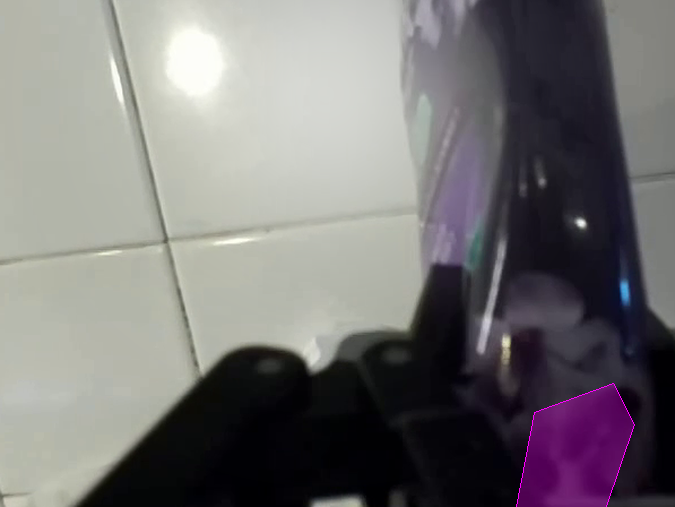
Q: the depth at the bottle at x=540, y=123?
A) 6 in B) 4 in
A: A
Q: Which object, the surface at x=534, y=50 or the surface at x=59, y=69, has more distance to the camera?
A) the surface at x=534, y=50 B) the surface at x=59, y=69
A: B
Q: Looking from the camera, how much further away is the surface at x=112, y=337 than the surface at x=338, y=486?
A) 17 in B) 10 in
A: B
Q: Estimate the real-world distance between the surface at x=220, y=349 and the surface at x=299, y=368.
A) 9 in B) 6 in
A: A
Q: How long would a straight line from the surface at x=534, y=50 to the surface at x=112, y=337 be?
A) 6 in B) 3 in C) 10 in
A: C
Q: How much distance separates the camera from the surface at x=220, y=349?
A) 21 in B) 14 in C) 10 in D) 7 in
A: B
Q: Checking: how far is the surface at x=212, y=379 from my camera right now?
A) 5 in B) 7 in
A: A
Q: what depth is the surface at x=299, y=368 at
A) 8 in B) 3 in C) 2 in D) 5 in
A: D
